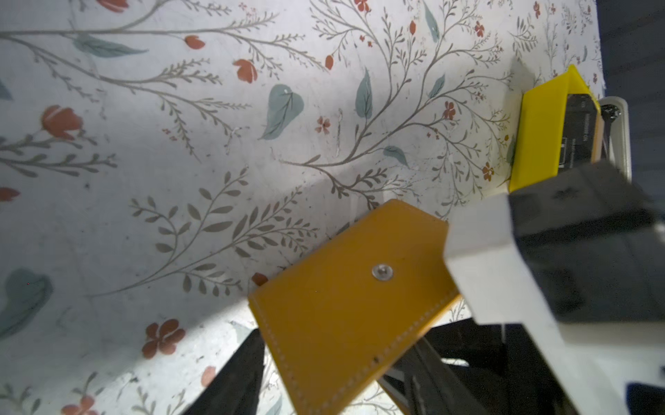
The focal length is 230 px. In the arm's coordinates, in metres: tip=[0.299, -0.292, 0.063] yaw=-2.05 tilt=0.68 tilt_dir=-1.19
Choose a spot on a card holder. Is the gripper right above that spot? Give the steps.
Card holder: at (345, 309)
Spot straight below the gripper: (330, 342)
Offset right in the picture ≈ 0.007 m
Offset up in the picture ≈ 0.010 m
Picture right, in the arm's axes = (cos(yaw), sin(yaw)) = (cos(-2.05), sin(-2.05)) = (-0.461, -0.887)
Picture up, in the arm's axes = (-sin(yaw), cos(yaw)) = (0.887, -0.461)
Move = offset right × picture right + offset up × picture up = 0.007 × (-0.461, -0.887) + 0.010 × (0.887, -0.461) = (0.006, -0.011) m
Target = tip + move = (0.299, -0.292) + (0.006, -0.011) = (0.305, -0.303) m
Length of the move = √(0.006² + (-0.011)²) = 0.013 m
Lined up (within 0.02 m)? 0.013 < 0.02, so yes
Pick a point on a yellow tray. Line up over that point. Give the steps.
Yellow tray: at (540, 132)
Spot straight below the gripper: (330, 342)
Offset right in the picture ≈ 0.246 m
Offset up in the picture ≈ 0.123 m
Picture right, in the arm's axes = (cos(yaw), sin(yaw)) = (cos(-2.05), sin(-2.05)) = (-0.461, -0.887)
Picture up, in the arm's axes = (-sin(yaw), cos(yaw)) = (0.887, -0.461)
Move = offset right × picture right + offset up × picture up = 0.246 × (-0.461, -0.887) + 0.123 × (0.887, -0.461) = (-0.004, -0.275) m
Target = tip + move = (0.299, -0.292) + (-0.004, -0.275) = (0.295, -0.567) m
Length of the move = √((-0.004)² + (-0.275)²) = 0.275 m
Lined up before moving (within 0.02 m)? 0.275 ≥ 0.02, so no
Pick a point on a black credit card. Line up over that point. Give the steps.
Black credit card: at (579, 132)
Spot straight below the gripper: (330, 342)
Offset right in the picture ≈ 0.278 m
Offset up in the picture ≈ 0.123 m
Picture right, in the arm's axes = (cos(yaw), sin(yaw)) = (cos(-2.05), sin(-2.05)) = (-0.461, -0.887)
Picture up, in the arm's axes = (-sin(yaw), cos(yaw)) = (0.887, -0.461)
Move = offset right × picture right + offset up × picture up = 0.278 × (-0.461, -0.887) + 0.123 × (0.887, -0.461) = (-0.019, -0.303) m
Target = tip + move = (0.299, -0.292) + (-0.019, -0.303) = (0.280, -0.595) m
Length of the move = √((-0.019)² + (-0.303)²) = 0.304 m
Lined up before moving (within 0.02 m)? 0.304 ≥ 0.02, so no
